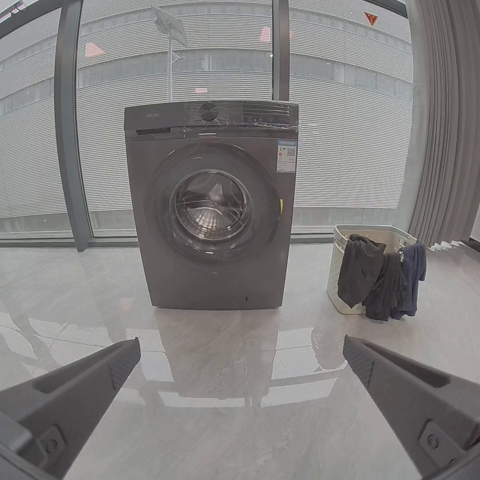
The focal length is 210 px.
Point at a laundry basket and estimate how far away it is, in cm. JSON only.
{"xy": [390, 235], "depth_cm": 95.9}
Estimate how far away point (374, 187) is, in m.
1.54
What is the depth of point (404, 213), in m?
1.39
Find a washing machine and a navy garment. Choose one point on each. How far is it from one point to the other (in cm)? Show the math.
Washing machine: pixel (211, 169), depth ≈ 69.5 cm
Navy garment: pixel (414, 254), depth ≈ 72.8 cm
Offset across the image ≈ 87.5 cm
Depth offset = 72.8 − 69.5 = 3.3 cm
Distance = √(offset across the image² + depth offset²) = √(87.5² + 3.3²) = 87.6 cm
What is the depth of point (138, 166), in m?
0.68
